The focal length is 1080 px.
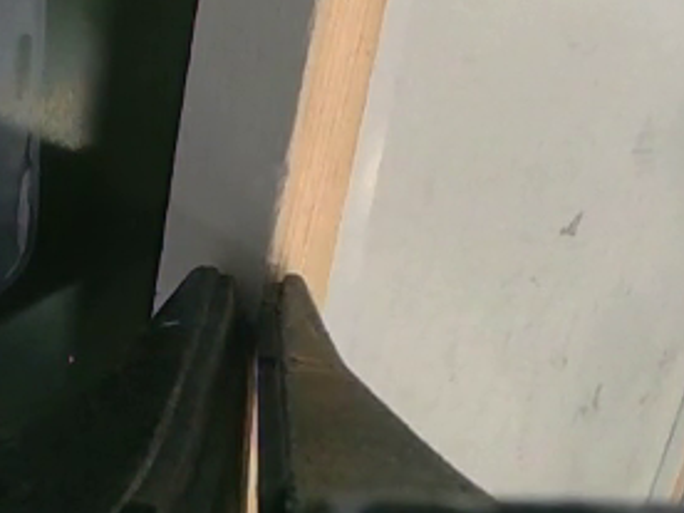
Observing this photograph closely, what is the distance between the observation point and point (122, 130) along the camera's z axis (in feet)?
0.473

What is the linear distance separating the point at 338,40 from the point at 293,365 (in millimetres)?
56

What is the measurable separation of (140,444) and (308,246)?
0.235 feet

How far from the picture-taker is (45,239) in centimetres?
14.1

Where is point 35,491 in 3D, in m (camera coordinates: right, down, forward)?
(-0.021, 0.016, 0.074)

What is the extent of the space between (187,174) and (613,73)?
152 mm

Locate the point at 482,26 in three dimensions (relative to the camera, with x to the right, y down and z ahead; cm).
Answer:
(2.7, -4.5, 21.0)

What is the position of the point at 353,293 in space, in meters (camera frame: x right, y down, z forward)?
(0.002, 0.007, 0.212)

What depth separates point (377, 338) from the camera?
0.226m

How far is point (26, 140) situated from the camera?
132mm

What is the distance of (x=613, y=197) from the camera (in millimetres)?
305

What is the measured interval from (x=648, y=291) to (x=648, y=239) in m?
0.026

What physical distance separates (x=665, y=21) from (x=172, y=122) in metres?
0.177

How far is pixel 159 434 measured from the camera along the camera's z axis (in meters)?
0.089

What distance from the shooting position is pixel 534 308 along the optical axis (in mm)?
290

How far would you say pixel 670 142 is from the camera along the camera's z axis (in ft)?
1.061

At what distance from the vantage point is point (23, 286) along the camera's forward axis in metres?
0.142
